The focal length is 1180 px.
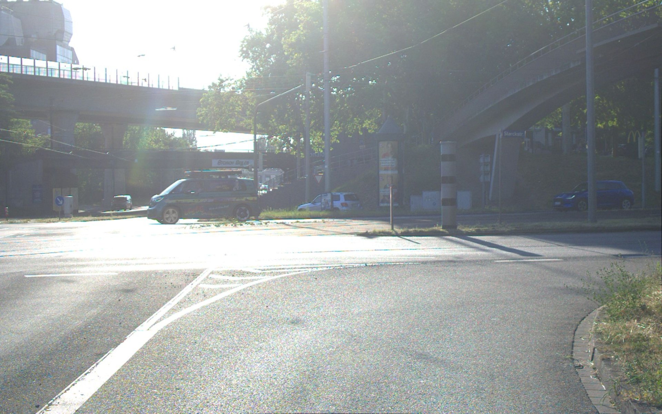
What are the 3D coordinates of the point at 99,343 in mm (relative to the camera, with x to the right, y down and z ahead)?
(-2198, 1335, 11318)

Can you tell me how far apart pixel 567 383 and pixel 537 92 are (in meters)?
54.0

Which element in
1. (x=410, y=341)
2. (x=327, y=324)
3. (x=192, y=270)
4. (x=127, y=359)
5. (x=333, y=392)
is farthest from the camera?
(x=192, y=270)

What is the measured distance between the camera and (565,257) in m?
23.5

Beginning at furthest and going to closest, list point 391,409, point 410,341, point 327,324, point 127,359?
point 327,324 > point 410,341 > point 127,359 > point 391,409

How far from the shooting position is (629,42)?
143ft

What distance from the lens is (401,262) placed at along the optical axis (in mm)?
22133

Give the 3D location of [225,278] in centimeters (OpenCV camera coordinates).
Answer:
(-163, 119, 1865)

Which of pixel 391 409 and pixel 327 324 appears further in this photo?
pixel 327 324

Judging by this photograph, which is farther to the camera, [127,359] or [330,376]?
[127,359]

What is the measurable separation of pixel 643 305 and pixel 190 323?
4785mm

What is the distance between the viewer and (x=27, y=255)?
80.4 feet

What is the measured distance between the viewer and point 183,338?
37.4 ft

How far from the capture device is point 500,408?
8.16m

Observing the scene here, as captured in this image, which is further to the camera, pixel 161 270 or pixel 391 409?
pixel 161 270

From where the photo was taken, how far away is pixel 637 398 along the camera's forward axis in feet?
25.5

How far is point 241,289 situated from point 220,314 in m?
3.29

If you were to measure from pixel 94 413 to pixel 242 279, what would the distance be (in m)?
10.6

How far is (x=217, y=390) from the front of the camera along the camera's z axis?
879 centimetres

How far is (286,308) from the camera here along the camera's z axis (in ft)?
46.9

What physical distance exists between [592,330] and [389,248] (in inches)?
553

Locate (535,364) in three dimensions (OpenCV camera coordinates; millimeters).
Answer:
(1789, 1385, 10198)

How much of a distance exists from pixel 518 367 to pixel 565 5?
213 feet
